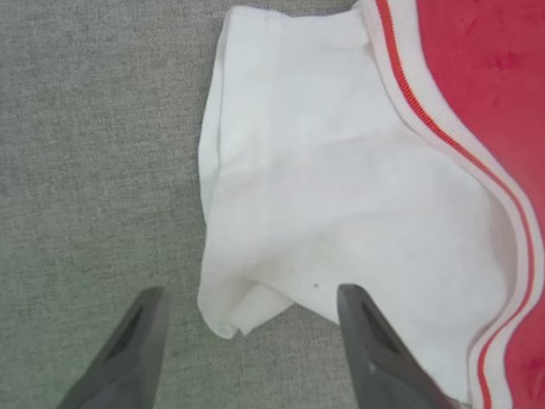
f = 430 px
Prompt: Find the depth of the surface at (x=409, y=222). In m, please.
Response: 0.150 m.

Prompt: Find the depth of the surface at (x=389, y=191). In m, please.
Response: 0.151 m.

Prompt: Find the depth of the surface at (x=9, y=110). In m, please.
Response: 0.146 m.

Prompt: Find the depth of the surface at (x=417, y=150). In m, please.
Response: 0.158 m.

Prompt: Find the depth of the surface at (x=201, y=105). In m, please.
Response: 0.157 m.

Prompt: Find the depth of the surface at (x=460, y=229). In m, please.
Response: 0.153 m.

